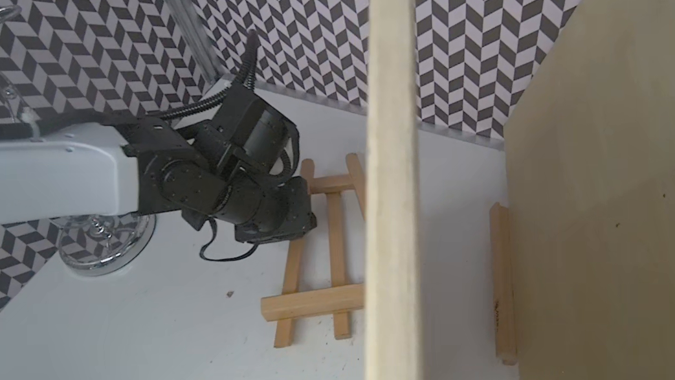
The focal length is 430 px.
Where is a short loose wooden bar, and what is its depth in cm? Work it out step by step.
Position in the image: (502, 285)
Edges: (500, 204), (507, 365)
Apparent span = sqrt((507 - 500)^2 + (365 - 204)^2) = 161 px
Physical span: about 20.7 cm
Depth = focal length * physical span / apparent span = 430 * 20.7 / 161 = 55.3 cm
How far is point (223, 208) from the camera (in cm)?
45.0
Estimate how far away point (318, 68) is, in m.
0.762
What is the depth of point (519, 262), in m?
0.530
